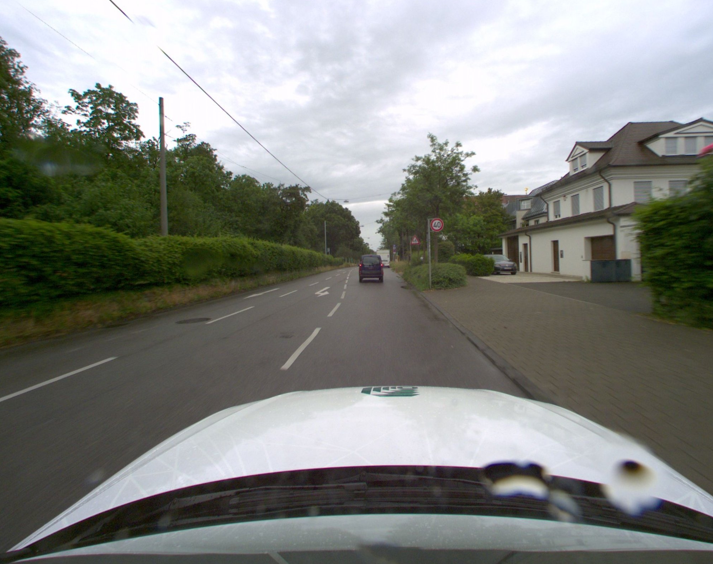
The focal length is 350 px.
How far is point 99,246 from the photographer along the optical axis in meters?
9.85

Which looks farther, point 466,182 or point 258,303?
point 466,182

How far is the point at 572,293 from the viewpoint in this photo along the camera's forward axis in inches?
437

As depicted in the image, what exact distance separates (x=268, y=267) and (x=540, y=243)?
65.1 feet

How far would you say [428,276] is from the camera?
15.9m

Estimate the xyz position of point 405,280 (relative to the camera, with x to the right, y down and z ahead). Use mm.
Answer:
(3634, -134, 25047)

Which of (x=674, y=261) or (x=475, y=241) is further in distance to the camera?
(x=475, y=241)

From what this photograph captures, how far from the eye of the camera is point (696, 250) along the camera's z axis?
590 cm

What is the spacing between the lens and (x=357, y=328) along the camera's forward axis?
7658 millimetres

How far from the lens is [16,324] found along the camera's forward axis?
8.21 metres

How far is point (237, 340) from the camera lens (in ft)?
22.8

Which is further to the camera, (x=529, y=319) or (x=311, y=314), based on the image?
(x=311, y=314)

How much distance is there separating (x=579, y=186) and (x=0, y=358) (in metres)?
26.6

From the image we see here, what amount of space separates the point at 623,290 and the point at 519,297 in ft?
15.7

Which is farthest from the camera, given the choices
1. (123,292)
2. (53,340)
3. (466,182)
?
(466,182)

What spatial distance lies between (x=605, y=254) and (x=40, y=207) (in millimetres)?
28529

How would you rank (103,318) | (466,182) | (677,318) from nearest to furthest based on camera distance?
1. (677,318)
2. (103,318)
3. (466,182)

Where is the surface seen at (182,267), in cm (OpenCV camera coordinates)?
(-690, -62, 1451)

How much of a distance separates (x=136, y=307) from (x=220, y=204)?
30875mm

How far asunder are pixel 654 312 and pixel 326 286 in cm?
1546

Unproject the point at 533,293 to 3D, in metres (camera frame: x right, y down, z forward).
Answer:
(6.11, 0.39, 11.46)

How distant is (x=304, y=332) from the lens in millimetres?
7434

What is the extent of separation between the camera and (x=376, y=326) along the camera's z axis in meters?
7.74
